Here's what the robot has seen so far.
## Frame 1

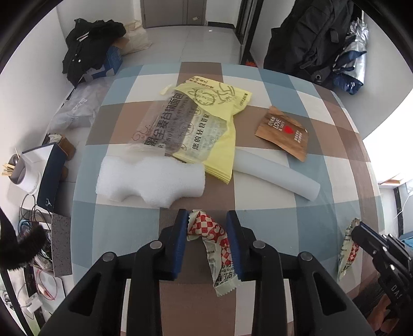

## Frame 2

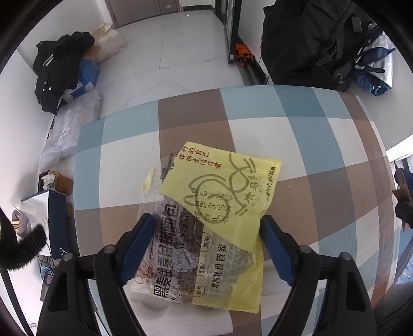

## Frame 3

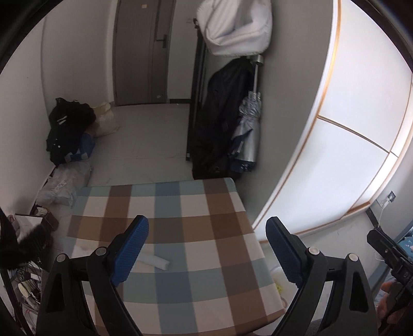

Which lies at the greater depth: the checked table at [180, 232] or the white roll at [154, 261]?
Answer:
The checked table
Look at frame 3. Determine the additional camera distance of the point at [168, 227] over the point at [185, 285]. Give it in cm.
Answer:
~8.7 centimetres
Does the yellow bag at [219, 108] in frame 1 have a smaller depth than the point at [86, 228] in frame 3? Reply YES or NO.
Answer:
YES
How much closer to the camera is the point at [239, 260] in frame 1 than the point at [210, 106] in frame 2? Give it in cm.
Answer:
7.1 centimetres
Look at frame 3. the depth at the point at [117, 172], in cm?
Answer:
~101.1 centimetres
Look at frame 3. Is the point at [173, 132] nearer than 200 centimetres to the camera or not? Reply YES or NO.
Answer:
YES
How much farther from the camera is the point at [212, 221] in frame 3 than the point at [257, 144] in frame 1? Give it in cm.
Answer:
19.0 centimetres
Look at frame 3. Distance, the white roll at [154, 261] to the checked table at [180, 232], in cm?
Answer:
~8.6 centimetres
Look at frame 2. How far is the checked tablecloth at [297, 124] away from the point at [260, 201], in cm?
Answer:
~9.5 centimetres
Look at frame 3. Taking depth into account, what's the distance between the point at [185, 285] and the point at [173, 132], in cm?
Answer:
~144.9 centimetres
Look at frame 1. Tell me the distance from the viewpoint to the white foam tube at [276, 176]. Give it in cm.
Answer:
~13.8 centimetres
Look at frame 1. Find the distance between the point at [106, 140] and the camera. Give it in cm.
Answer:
~14.5 centimetres
